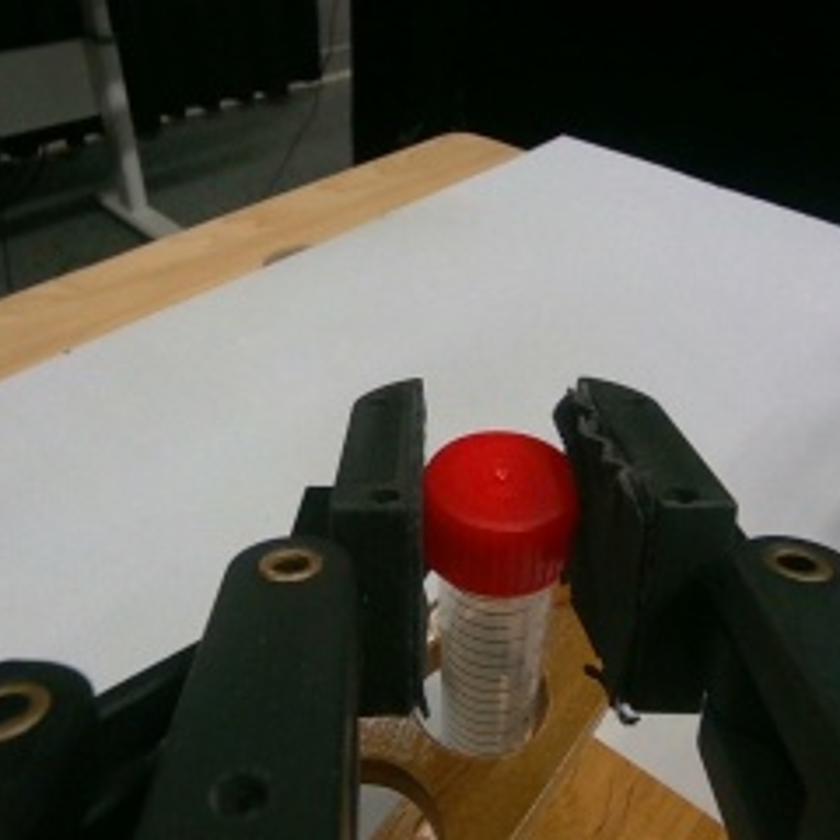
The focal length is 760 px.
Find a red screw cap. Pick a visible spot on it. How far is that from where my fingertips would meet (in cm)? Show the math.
Where the fingertips would meet: at (491, 471), depth ≈ 11.4 cm
Red screw cap: at (495, 481), depth ≈ 8.6 cm
Forward = object depth − fingertip depth = 8.6 − 11.4 = -2.8 cm
Right of the fingertips ≈ -0.2 cm
Down from the fingertips ≈ -0.1 cm
Straight-line distance = √(forward² + right² + down²) = √((-2.8)² + (-0.2)² + (-0.1)²) = 2.8 cm
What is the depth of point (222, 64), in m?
2.233
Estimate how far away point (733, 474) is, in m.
0.297
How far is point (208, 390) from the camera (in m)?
0.319
